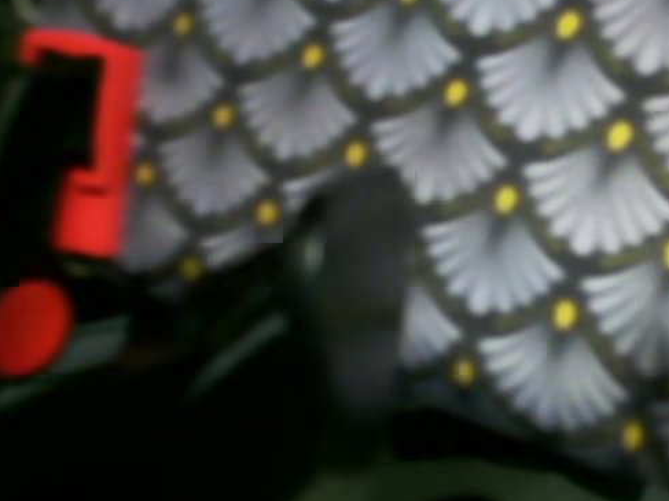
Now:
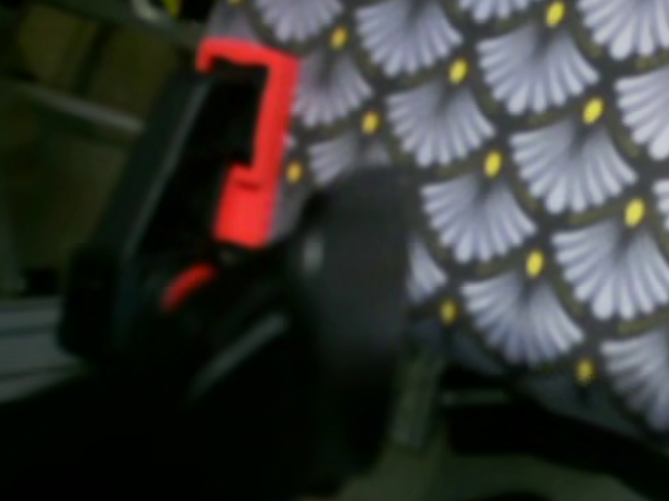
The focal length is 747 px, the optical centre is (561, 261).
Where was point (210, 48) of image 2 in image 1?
[37, 40]
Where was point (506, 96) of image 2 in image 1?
[364, 81]
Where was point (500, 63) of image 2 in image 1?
[357, 46]
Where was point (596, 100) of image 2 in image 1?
[459, 81]
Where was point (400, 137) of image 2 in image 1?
[256, 131]
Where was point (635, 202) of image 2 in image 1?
[506, 188]
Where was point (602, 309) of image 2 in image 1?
[478, 304]
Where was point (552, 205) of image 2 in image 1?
[421, 195]
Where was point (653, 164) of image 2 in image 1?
[521, 146]
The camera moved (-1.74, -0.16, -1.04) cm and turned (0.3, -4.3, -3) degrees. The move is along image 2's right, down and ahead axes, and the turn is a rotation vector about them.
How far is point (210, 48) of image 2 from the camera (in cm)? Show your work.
Match in image 1: (37, 40)
Lens distortion: small
Corrected for the turn = (37, 40) rotated by (-0.3, 4.3, 3) degrees = (129, 30)
Parallax in x = 129 - 210 = -81 px
Pixels from centre = 129 - 561 = -432 px
Depth = (focal length × move right - pixels from centre × move ahead) / parallax = (747 × (-1.74) - (-432) × (-1.04)) / (-81) = (-1299.78 - 449.28) / (-81) = -1749.06 / (-81) = 21.6 cm
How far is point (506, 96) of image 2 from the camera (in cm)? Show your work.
Match in image 1: (364, 81)
Lens distortion: small
Corrected for the turn = (364, 81) rotated by (-0.3, 4.3, 3) degrees = (432, 80)
Parallax in x = 432 - 506 = -74 px
Pixels from centre = 432 - 561 = -129 px
Depth = (focal length × move right - pixels from centre × move ahead) / parallax = (747 × (-1.74) - (-129) × (-1.04)) / (-74) = (-1299.78 - 134.16) / (-74) = -1433.94 / (-74) = 19.4 cm
